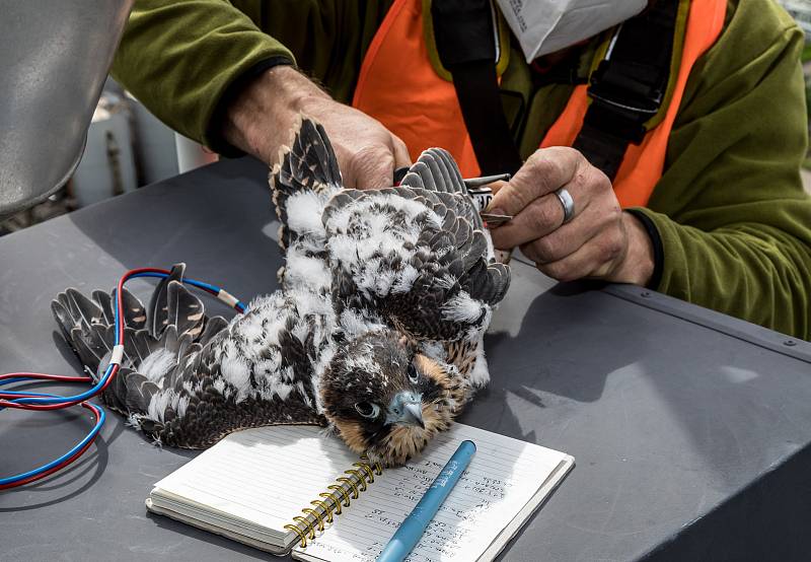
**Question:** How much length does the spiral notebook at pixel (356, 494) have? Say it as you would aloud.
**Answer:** eight inches

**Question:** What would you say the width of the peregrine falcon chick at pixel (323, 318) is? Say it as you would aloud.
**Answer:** nine inches

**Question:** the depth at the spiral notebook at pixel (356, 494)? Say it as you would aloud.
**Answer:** twenty-six inches

